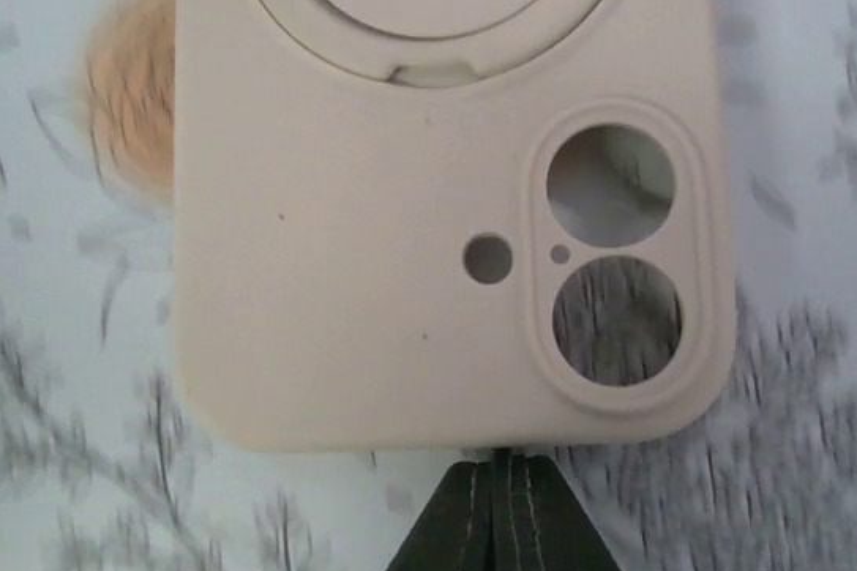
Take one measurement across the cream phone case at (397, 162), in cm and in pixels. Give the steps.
True size ≈ 7.4 cm
Endpoints: (175, 162), (725, 162)
Apparent size = 725 - 175 = 550 px
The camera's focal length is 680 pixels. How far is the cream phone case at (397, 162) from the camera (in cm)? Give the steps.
Distance from the camera = focal length · true size / apparent size = 680 · 7.4 / 550 = 9.1 cm
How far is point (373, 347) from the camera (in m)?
0.09
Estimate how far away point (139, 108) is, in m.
0.11
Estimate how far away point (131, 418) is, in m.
0.10
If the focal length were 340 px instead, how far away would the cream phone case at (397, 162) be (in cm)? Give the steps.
Distance from the camera = focal length · true size / apparent size = 340 · 7.4 / 550 = 4.6 cm
